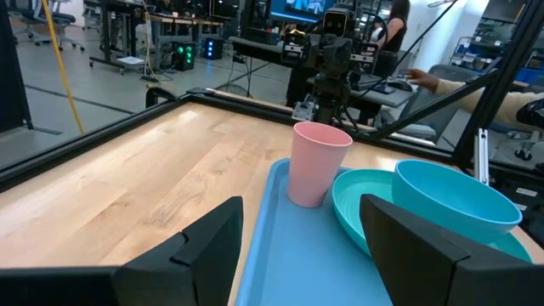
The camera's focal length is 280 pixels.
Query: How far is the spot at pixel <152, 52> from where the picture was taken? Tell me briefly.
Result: The spot at pixel <152, 52> has a depth from the camera of 4295 mm.
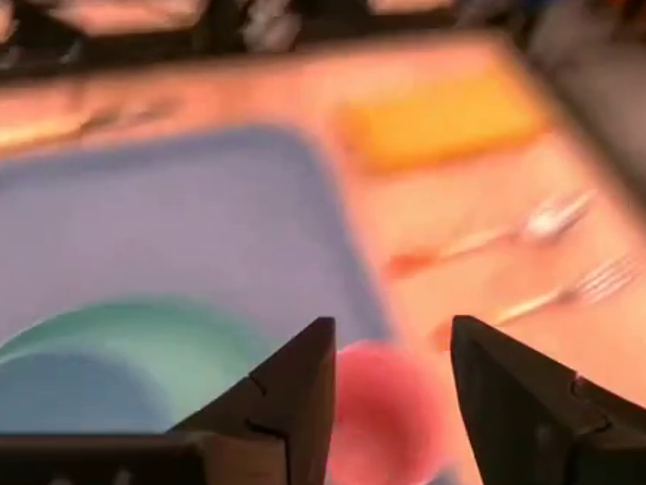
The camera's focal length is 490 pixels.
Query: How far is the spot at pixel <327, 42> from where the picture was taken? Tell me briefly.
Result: The spot at pixel <327, 42> has a depth from the camera of 620 mm.
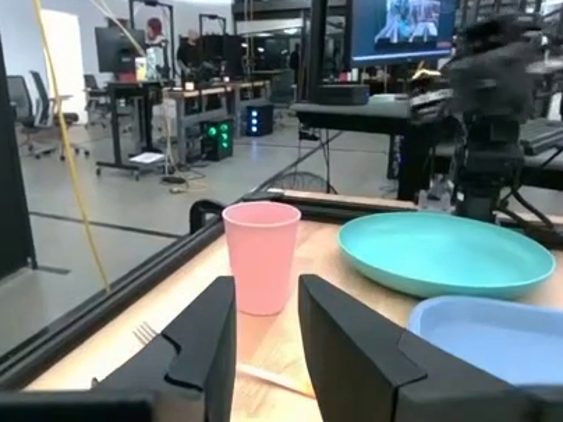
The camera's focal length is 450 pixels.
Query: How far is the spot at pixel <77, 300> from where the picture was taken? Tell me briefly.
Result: The spot at pixel <77, 300> has a depth from the camera of 2203 mm.
